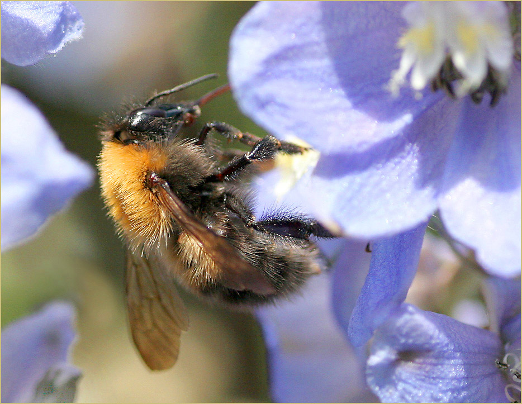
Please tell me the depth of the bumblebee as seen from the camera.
about 5.6 centimeters
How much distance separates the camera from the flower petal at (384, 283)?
about 5.5 centimeters
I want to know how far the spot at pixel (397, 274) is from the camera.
about 5.5 centimeters
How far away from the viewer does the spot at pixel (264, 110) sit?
about 5.2 centimeters
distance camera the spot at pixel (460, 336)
about 5.7 centimeters
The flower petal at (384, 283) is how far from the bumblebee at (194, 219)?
about 1.0 centimeters
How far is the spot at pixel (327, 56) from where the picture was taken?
about 5.3 centimeters
